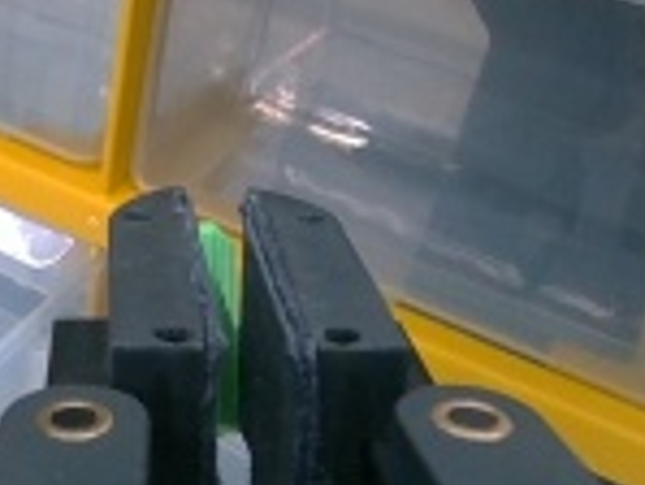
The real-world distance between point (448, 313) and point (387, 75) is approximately 1.8 inches.
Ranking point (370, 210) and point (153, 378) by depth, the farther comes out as point (370, 210).
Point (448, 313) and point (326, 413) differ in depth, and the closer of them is point (326, 413).
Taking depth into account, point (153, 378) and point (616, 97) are 4.0 inches apart.
